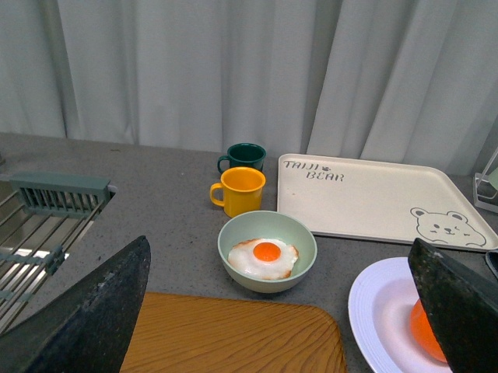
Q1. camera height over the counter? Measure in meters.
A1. 0.347 meters

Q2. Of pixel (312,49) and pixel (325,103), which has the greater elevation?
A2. Pixel (312,49)

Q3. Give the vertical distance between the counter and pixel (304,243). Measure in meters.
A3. 0.040 meters

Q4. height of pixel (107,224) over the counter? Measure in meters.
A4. 0.000 meters

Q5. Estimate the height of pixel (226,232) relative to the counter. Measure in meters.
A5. 0.053 meters

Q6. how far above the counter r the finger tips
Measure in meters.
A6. 0.275 meters

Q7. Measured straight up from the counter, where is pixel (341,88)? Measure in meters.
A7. 0.181 meters

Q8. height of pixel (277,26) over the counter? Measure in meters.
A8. 0.286 meters

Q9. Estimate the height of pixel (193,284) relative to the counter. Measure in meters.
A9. 0.000 meters

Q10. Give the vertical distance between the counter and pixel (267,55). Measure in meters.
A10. 0.231 meters

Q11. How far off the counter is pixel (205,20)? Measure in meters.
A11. 0.289 meters

